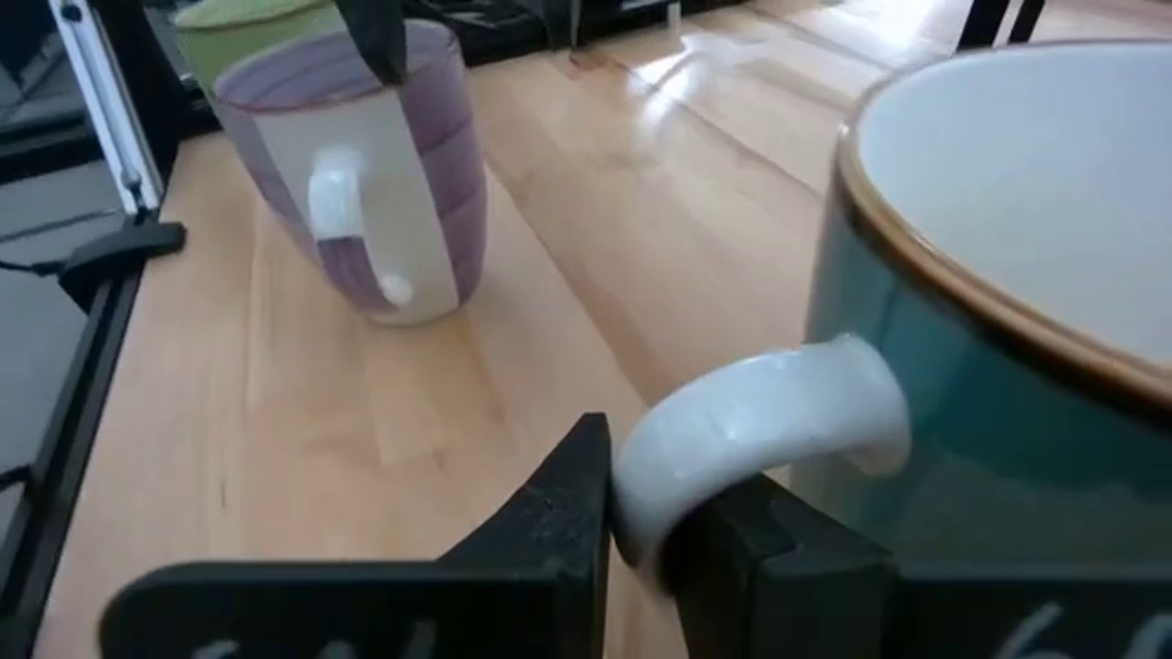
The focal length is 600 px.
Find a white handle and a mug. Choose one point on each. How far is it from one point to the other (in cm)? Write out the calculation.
White handle: at (799, 403), depth ≈ 7.8 cm
Mug: at (356, 147), depth ≈ 18.4 cm
Difference in the image plane ≈ 11.9 cm
Depth difference = 18.4 - 7.8 = 10.6 cm
Total distance = √(difference in the image plane² + depth difference²) = √(11.9² + 10.6²) = 15.9 cm
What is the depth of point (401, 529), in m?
0.183
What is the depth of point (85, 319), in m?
0.290
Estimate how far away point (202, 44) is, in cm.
26.4
